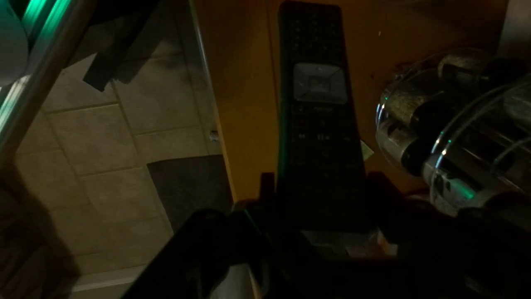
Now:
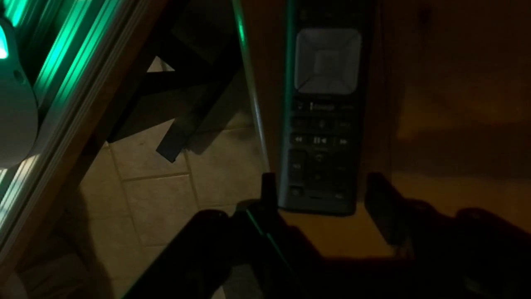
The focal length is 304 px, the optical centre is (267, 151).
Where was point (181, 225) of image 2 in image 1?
[116, 152]
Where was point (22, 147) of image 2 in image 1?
[16, 69]
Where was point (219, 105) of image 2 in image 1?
[143, 34]
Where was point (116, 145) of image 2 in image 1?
hidden
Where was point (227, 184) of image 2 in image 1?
[159, 111]
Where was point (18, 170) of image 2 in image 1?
[11, 88]
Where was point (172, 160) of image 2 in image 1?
[101, 89]
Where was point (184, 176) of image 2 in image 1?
[114, 106]
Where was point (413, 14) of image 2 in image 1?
out of view
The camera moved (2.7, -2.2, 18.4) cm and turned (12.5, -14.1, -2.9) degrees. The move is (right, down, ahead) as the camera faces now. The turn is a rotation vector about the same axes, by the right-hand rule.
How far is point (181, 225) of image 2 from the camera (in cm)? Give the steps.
Same point in image 1: (116, 152)
Lens distortion: small
Without the rotation = (116, 152) rotated by (-12.5, 14.1, 2.9) degrees = (197, 211)
Shift in x = 197 - 181 = 16 px
Pixels from centre = 197 - 267 = -70 px
Depth = (focal length * move right - pixels from centre * move ahead) / shift = (304 * 2.7 - (-70) * 18.4) / 16 = (820.8 - (-1288)) / 16 = 2108.8 / 16 = 131.8 cm
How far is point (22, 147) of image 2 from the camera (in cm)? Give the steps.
Same point in image 1: (16, 69)
Lens distortion: small
Without the rotation = (16, 69) rotated by (-12.5, 14.1, 2.9) degrees = (130, 135)
Shift in x = 130 - 22 = 108 px
Pixels from centre = 130 - 267 = -137 px
Depth = (focal length * move right - pixels from centre * move ahead) / shift = (304 * 2.7 - (-137) * 18.4) / 108 = (820.8 - (-2520.8)) / 108 = 3341.6 / 108 = 30.9 cm
